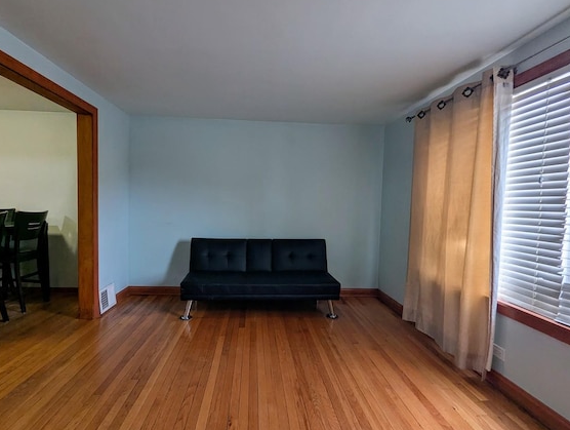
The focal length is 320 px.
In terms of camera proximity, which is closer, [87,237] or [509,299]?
[509,299]

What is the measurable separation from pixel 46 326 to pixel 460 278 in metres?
3.49

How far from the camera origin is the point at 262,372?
7.05 feet

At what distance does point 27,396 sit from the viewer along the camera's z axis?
177cm

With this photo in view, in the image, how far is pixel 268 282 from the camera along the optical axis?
10.5 feet

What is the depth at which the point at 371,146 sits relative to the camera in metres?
4.02

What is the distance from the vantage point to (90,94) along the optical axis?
2887mm

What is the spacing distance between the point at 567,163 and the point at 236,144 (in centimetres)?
304

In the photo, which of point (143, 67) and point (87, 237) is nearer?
point (143, 67)

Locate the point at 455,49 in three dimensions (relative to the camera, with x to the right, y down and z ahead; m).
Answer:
(1.08, -1.05, 2.08)

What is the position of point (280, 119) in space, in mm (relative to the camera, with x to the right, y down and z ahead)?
(-62, -1135, 3780)

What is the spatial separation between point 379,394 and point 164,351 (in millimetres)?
1584

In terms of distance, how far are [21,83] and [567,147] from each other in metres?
3.44

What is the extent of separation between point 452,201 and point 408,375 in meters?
1.29

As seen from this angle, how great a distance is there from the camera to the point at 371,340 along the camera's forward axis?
2.75 metres

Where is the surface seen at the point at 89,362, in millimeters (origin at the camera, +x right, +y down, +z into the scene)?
(-1401, 1057, 2182)

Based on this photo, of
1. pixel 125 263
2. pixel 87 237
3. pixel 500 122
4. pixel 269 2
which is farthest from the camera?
pixel 125 263

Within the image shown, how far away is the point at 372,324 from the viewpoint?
311 cm

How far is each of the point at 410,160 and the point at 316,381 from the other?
2390 mm

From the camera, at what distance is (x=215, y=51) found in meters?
2.09

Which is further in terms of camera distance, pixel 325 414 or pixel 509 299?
pixel 509 299

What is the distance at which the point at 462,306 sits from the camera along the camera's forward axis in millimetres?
2227

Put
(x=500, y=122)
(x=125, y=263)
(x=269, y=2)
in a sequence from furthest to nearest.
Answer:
(x=125, y=263), (x=500, y=122), (x=269, y=2)
